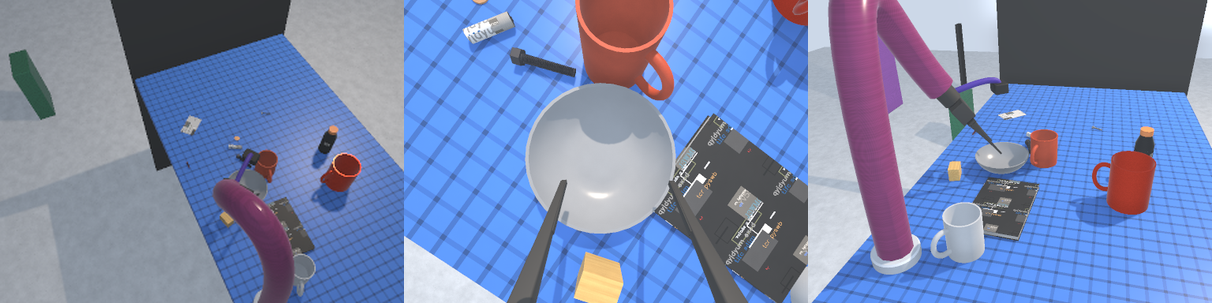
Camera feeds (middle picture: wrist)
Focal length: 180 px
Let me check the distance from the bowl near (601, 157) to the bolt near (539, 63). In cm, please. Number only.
12.2
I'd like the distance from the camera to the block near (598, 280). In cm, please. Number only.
16.8
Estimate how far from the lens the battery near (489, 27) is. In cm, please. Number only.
18.7
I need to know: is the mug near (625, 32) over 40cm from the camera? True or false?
False
